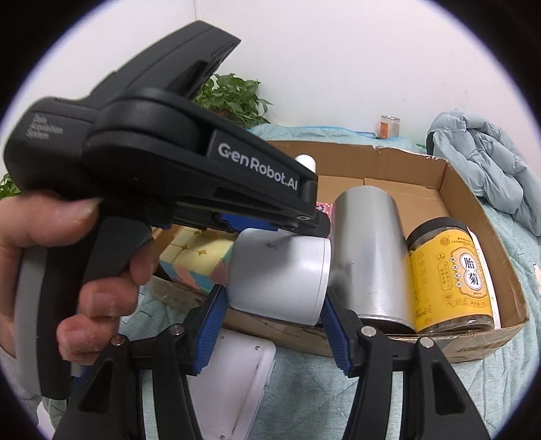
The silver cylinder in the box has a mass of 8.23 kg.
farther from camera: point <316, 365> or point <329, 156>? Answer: Point <329, 156>
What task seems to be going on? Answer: Someone seems to be using a hand-held gripper to move a white object at a box of items.
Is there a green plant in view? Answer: Yes, in the background.
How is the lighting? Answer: Bright and even, with dark corners.
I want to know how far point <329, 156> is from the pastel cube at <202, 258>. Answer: About 13.5 inches
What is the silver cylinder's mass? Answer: 8.23 kg
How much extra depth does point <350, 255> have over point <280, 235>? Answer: About 1.2 inches
